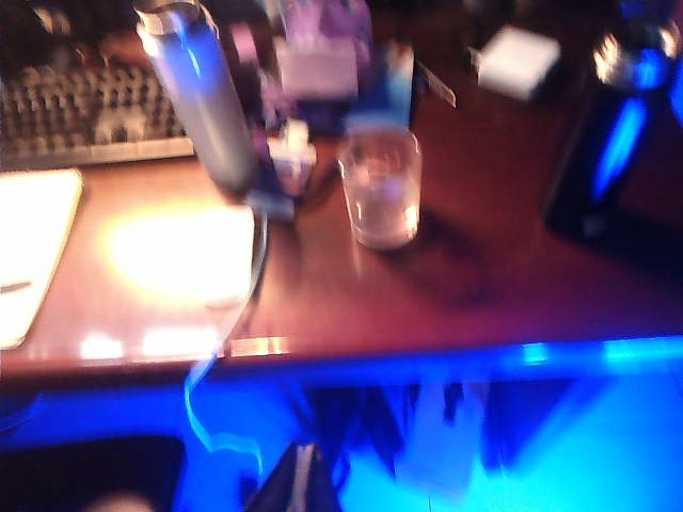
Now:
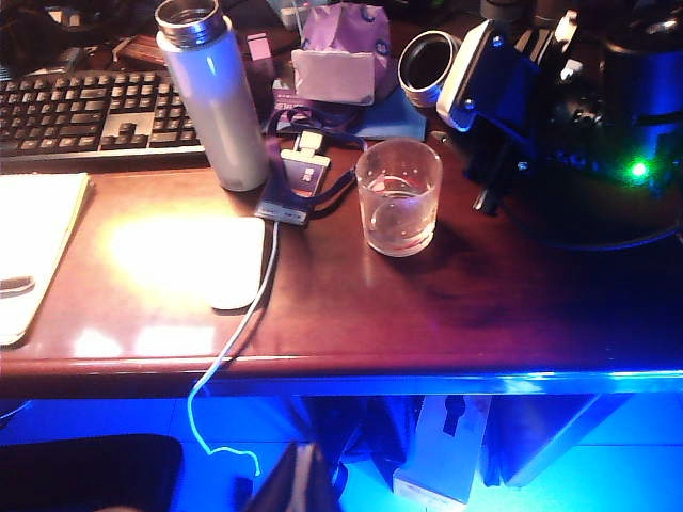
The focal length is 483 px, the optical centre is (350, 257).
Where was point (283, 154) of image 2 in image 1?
[270, 147]
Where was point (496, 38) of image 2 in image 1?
moved
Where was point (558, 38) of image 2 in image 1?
moved
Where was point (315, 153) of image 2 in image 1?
[302, 145]
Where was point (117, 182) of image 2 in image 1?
[111, 181]
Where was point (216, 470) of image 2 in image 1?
[221, 470]
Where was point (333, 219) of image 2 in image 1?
[321, 213]
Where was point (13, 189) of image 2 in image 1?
[5, 191]
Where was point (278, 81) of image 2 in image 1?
[262, 72]
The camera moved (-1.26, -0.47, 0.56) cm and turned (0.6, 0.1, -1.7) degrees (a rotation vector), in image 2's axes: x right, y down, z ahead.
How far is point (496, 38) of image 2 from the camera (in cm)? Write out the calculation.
In image 1: it moved, so can't triangulate
Depth ≈ 33.9 cm
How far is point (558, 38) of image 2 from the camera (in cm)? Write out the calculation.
In image 1: it moved, so can't triangulate
Depth ≈ 38.3 cm
